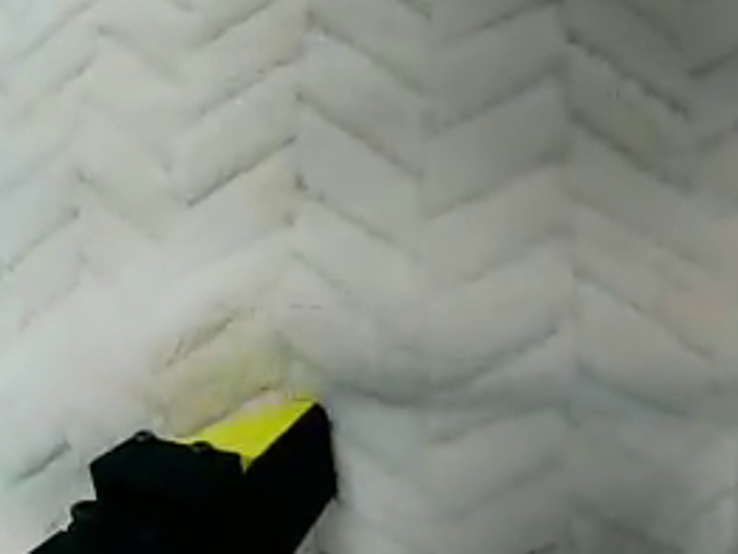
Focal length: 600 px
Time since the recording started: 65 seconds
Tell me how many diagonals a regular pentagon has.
A regular pentagon has five diagonals.
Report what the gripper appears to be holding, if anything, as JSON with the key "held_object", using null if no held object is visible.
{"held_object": null}
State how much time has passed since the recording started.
65 seconds have passed since the recording started.
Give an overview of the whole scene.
A pale, whitish-grey surface with a zigzag, herringbone-like pattern fills the view. A black gripper part with a bright yellow face reaches in from the lower left. No separate objects are clearly visible on the surface.
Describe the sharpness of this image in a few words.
Soft and rather blurry
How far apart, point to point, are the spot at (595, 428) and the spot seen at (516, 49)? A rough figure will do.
7 centimeters
